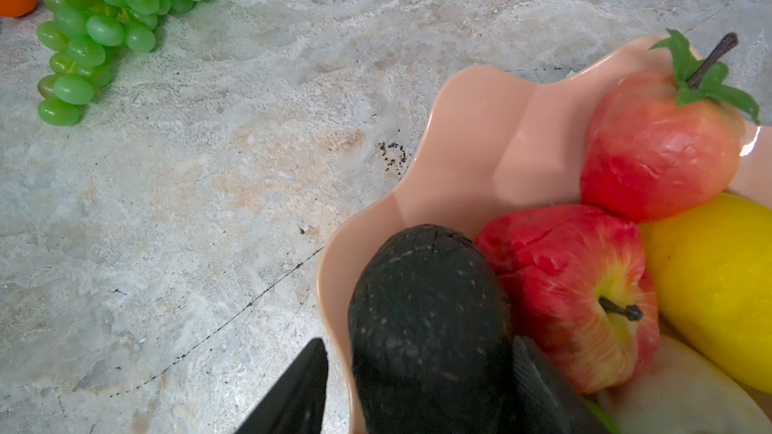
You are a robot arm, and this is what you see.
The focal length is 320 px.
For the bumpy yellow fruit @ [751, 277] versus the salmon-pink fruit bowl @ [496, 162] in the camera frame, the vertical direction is down.
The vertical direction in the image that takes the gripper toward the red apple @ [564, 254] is up.
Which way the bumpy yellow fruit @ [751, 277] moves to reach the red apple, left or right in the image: left.
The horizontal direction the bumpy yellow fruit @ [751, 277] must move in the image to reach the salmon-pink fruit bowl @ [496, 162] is left.
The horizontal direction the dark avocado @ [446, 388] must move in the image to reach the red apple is right.
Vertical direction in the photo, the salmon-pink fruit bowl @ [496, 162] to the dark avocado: down.
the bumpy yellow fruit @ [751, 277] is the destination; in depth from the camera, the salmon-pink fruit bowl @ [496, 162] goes closer
